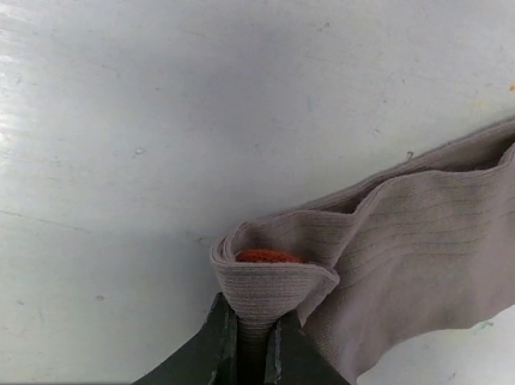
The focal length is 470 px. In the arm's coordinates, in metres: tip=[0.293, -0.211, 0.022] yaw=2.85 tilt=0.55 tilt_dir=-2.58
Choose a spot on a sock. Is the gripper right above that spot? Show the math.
Sock: pixel (486, 220)
Spot straight below the gripper: (248, 284)
Offset right in the picture ≈ 0.087 m
Offset up in the picture ≈ 0.016 m
Picture right, in the arm's axes = (cos(yaw), sin(yaw)) = (cos(2.85), sin(2.85)) = (-0.958, 0.287)
Picture up, in the arm's axes = (-sin(yaw), cos(yaw)) = (-0.287, -0.958)
Move = offset right · picture right + offset up · picture up = 0.087 · (-0.958, 0.287) + 0.016 · (-0.287, -0.958) = (-0.088, 0.010) m
New position = tip + move = (0.293, -0.211) + (-0.088, 0.010) = (0.205, -0.201) m
Distance to move = √((-0.088)² + 0.010²) = 0.089 m
Lined up (within 0.02 m)? 0.089 ≥ 0.02, so no
